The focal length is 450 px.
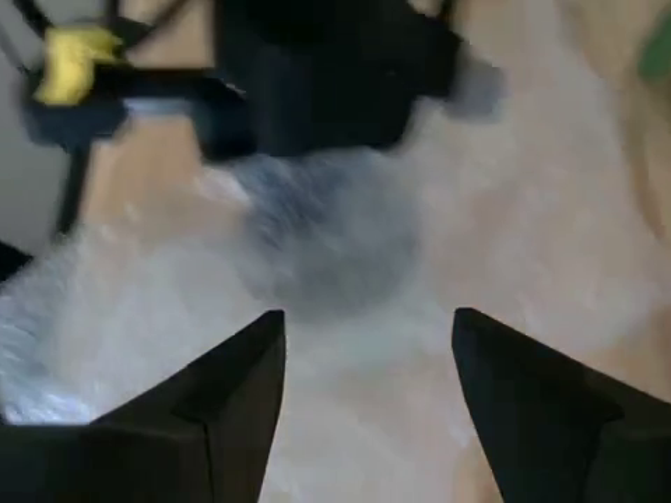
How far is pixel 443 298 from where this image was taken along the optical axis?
0.306m

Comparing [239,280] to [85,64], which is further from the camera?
[239,280]

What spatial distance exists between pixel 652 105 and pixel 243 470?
413 mm

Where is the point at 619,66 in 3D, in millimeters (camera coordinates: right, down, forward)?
(229, -149, 363)

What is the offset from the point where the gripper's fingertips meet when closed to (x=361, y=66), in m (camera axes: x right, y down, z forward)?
(-0.003, -0.065, 0.004)

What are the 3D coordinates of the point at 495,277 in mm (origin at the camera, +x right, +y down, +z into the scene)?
(110, 18, 311)

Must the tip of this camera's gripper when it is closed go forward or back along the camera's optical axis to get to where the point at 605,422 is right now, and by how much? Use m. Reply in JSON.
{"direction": "back", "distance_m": 0.051}

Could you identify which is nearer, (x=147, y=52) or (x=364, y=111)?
(x=364, y=111)

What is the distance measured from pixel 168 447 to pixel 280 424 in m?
0.256

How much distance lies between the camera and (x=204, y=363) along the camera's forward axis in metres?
0.073

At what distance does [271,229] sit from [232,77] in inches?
6.91

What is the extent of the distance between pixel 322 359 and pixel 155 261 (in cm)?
13.2

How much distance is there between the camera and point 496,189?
1.082ft

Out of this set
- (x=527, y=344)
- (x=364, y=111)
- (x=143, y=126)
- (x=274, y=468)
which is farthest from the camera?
(x=143, y=126)

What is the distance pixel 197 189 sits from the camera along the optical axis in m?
0.327

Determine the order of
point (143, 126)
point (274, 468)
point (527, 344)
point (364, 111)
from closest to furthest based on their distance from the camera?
point (527, 344) < point (364, 111) < point (274, 468) < point (143, 126)

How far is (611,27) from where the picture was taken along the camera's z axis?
0.375 metres

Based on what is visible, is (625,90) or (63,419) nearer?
(63,419)

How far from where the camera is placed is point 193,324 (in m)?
0.299

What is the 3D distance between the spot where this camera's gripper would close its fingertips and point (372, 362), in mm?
193

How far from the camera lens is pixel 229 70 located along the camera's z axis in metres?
0.146

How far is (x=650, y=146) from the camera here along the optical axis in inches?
13.44

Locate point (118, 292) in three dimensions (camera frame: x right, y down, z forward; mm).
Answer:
(-147, 28, 305)

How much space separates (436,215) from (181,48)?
0.244 m

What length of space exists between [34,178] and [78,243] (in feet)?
3.226

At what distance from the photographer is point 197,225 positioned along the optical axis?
0.319 m

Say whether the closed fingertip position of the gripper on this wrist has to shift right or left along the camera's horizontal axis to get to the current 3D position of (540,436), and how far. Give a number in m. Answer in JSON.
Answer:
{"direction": "right", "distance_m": 0.022}
